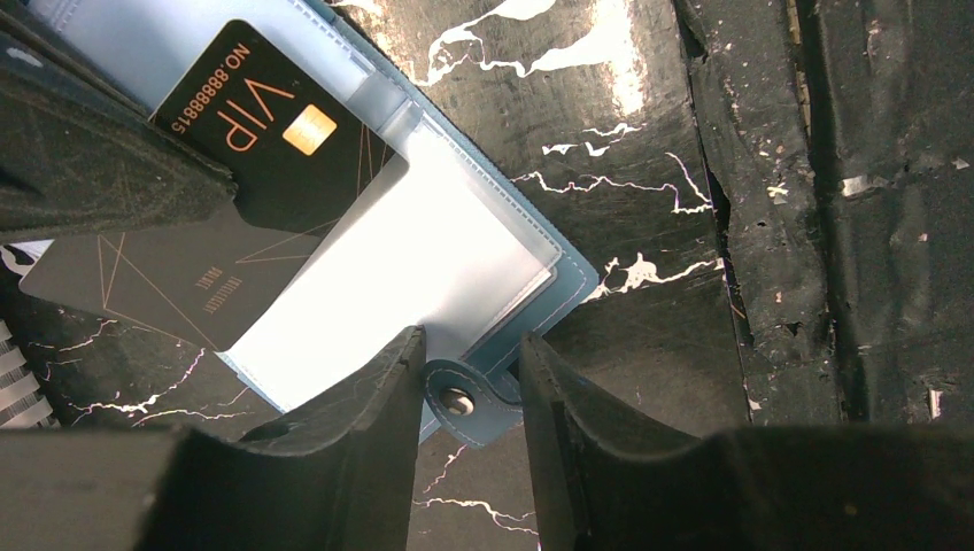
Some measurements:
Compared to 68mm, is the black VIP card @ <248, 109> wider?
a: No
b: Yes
a
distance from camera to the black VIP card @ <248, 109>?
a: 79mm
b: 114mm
b
